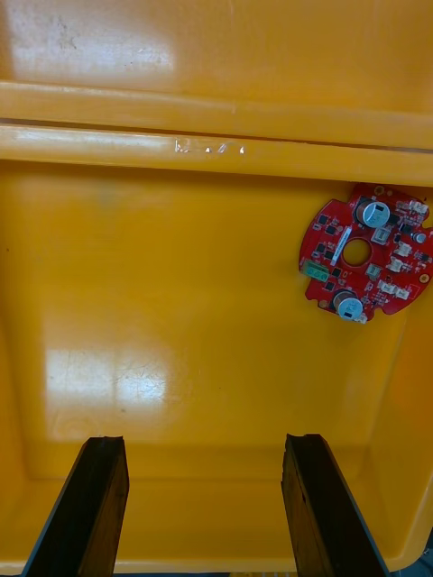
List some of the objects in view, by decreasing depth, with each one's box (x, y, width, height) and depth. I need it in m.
1. red circuit board: [299, 184, 134, 138]; 0.237 m
2. yellow plastic bin: [0, 0, 433, 573]; 0.164 m

